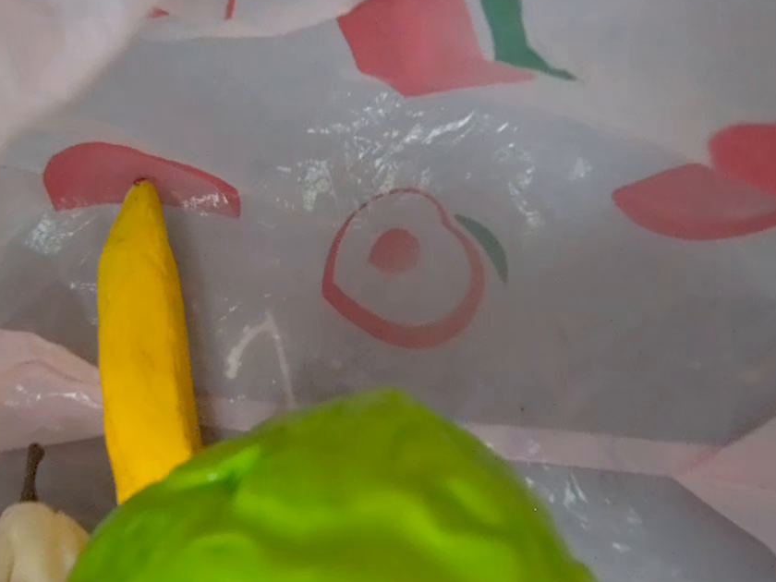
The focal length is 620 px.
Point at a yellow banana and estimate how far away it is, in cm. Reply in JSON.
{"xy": [145, 345], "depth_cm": 18.0}
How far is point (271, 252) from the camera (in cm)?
20.3
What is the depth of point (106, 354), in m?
0.181
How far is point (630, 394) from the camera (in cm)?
19.3
